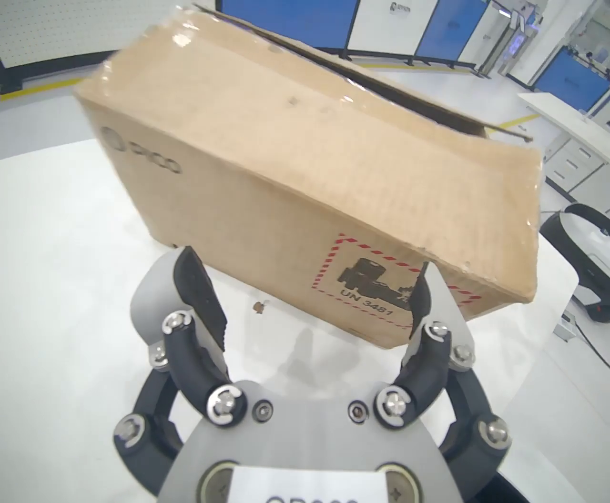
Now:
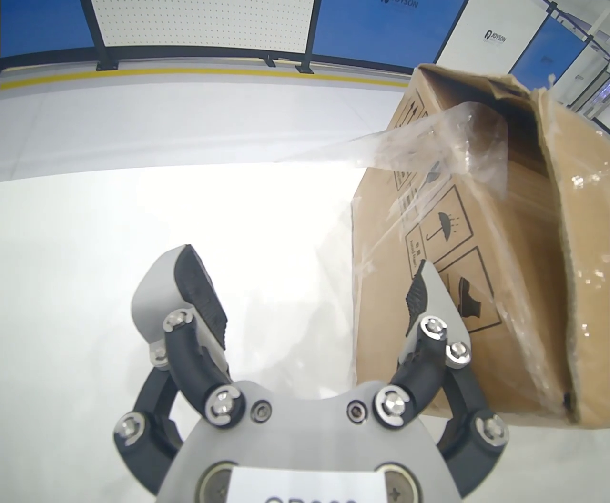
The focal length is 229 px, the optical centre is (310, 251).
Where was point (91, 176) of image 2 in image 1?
out of view
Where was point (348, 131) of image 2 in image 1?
hidden
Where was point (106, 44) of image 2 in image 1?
[6, 65]
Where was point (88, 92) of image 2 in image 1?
out of view
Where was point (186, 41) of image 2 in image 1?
[88, 49]
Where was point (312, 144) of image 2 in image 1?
hidden
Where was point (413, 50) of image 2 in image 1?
[325, 31]
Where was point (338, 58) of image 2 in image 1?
hidden
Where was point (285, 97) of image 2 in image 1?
hidden
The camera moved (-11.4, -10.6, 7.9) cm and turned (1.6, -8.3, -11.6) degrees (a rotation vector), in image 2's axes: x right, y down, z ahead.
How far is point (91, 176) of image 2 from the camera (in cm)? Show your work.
Match in image 1: out of view, so can't triangulate
Depth ≈ 24.5 cm
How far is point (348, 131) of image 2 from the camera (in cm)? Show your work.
Match in image 1: hidden, so can't triangulate
Depth ≈ 158.9 cm
